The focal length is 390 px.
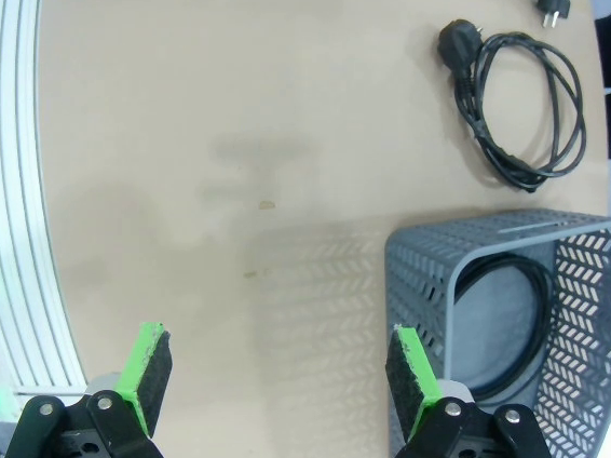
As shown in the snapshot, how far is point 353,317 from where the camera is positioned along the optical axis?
34.1 centimetres

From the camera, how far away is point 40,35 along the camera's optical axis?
25.3cm

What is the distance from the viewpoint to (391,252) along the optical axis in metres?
0.323

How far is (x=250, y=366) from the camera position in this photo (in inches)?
13.11

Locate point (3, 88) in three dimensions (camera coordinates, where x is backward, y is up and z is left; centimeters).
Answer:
(-37.6, 18.1, 39.1)

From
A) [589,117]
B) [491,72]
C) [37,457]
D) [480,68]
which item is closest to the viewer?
[37,457]

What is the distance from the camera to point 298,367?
0.341 metres

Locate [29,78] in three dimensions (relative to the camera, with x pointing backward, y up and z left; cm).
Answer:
(-38.1, 18.8, 34.8)

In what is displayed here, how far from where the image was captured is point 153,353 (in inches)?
4.33

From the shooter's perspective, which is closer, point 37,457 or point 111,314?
point 37,457

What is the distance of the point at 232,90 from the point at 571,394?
0.464 metres

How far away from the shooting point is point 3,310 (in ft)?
1.362

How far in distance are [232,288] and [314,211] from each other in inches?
3.67

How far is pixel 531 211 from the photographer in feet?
1.120

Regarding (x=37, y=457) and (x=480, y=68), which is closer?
(x=37, y=457)

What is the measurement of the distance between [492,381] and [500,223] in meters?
0.205

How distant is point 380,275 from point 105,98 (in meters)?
0.277

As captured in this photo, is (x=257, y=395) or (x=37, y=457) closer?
(x=37, y=457)

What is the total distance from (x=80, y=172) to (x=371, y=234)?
25.0 centimetres

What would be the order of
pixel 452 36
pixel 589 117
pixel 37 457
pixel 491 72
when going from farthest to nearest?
pixel 589 117, pixel 491 72, pixel 452 36, pixel 37 457

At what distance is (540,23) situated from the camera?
325mm

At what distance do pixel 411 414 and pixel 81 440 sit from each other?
90mm

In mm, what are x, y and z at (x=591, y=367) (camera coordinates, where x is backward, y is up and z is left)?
(-315, -146, -298)
